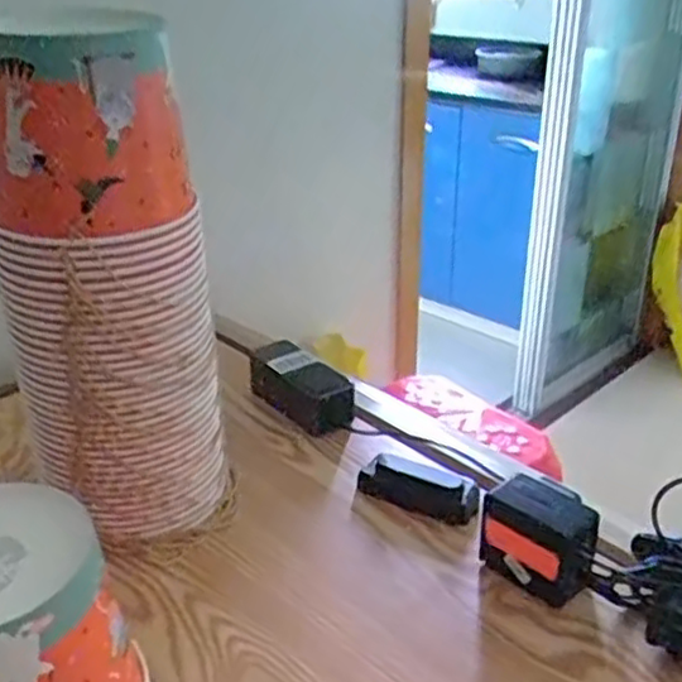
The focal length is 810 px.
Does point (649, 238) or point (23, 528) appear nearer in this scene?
point (23, 528)

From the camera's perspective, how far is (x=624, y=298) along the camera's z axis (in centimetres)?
244.4

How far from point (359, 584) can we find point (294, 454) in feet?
0.630

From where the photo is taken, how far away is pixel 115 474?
645mm

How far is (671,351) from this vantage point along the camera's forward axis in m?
2.569

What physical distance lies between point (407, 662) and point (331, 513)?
0.174 metres

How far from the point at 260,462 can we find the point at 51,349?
25.6 cm

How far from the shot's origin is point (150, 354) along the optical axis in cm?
61.6

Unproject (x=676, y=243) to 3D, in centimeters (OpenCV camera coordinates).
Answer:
(94.6, -27.6, 233.6)

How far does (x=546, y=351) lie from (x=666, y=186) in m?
0.584

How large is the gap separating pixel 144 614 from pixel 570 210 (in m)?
1.957

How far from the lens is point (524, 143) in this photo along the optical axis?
2522 mm

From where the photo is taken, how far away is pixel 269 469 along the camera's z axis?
77.9 centimetres

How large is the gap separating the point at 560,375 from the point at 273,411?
1.879 m

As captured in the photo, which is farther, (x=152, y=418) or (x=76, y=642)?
(x=152, y=418)

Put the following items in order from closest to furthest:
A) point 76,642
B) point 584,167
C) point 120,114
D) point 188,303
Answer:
point 76,642 → point 120,114 → point 188,303 → point 584,167

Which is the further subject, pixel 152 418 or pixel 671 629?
pixel 152 418

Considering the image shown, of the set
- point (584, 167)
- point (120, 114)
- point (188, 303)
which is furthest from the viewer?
point (584, 167)

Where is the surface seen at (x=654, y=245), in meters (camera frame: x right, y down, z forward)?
(0.903, -0.274, 2.379)

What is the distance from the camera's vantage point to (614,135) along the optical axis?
7.291 ft

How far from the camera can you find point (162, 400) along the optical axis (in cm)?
63.8

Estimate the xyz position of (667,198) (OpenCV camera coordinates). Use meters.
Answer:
(0.925, -0.403, 2.346)

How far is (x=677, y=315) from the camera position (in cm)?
248.0
